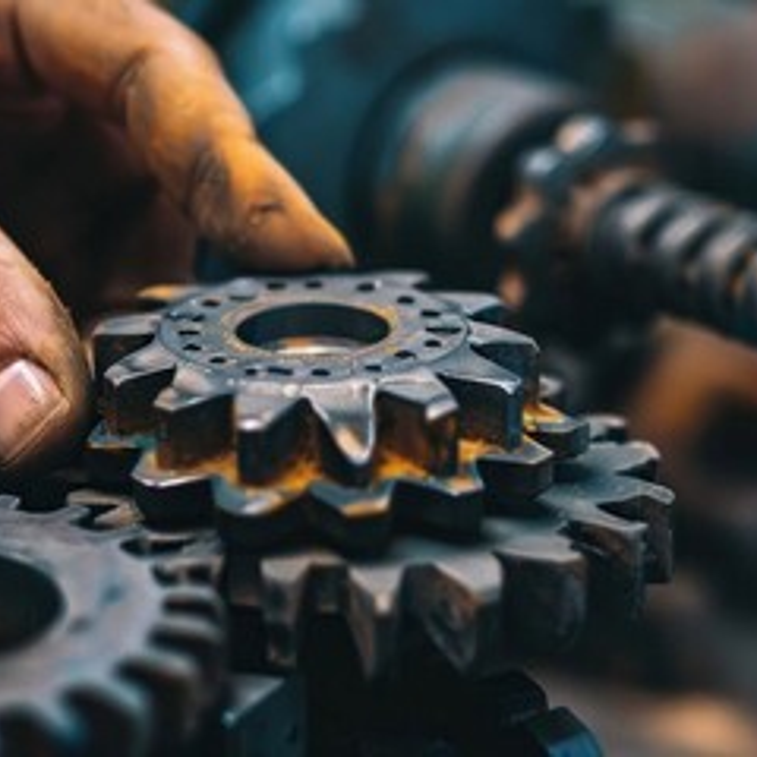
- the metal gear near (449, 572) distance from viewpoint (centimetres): 42
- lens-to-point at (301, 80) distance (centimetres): 63
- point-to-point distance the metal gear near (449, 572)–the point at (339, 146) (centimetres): 24
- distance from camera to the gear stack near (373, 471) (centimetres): 43
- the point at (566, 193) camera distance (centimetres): 63
